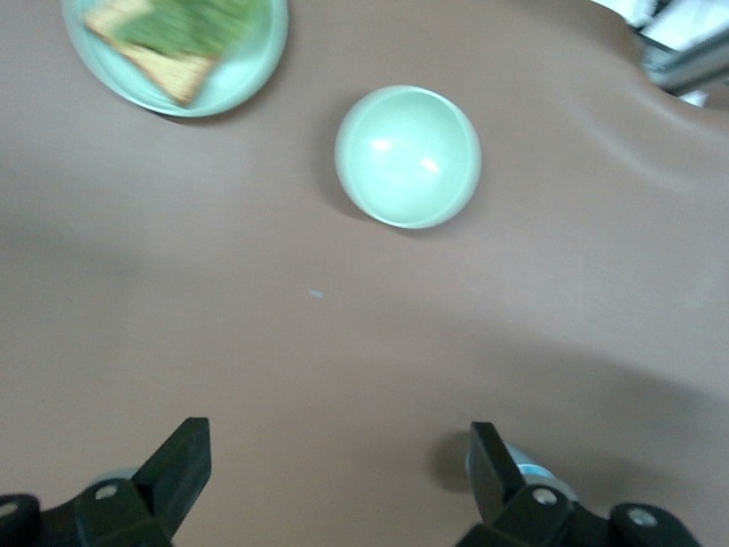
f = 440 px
* **far object pixel x=557, y=507 vs pixel x=81, y=476:** Pixel x=81, y=476.
* **line length pixel x=119, y=234 to pixel x=376, y=125:** 11.5 inches.
* **pixel x=49, y=263–pixel x=81, y=476 distance:** 9.4 inches.
